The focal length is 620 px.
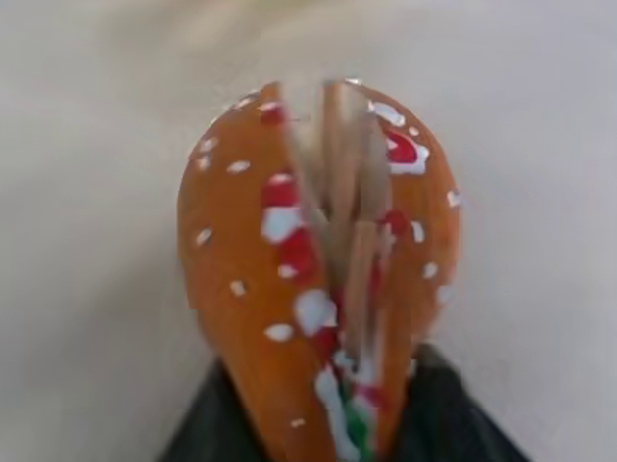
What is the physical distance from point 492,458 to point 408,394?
0.011 metres

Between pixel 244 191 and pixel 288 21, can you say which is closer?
pixel 244 191

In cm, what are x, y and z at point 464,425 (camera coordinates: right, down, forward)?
(1.7, 2.1, 6.5)

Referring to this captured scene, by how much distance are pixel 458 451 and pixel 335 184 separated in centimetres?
3.5

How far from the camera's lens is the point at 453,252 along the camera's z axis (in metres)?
0.085

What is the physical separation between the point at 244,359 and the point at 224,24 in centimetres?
11.8

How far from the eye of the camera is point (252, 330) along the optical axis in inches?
2.64

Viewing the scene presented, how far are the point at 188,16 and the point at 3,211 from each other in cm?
7.6

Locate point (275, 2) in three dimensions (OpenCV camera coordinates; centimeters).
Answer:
(-0.9, -6.1, 17.1)

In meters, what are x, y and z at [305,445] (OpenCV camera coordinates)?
(0.000, 0.023, 0.063)

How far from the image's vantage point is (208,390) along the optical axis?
71 mm

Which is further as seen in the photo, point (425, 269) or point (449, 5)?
point (449, 5)

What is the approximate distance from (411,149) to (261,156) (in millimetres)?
23

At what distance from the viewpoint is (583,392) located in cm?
10.4

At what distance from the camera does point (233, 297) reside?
0.069m

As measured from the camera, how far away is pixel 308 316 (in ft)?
0.218

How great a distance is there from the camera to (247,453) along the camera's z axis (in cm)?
6.2

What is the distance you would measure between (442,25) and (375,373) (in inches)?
5.13

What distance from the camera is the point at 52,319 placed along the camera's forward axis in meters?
0.099

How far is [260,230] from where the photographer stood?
0.071 meters
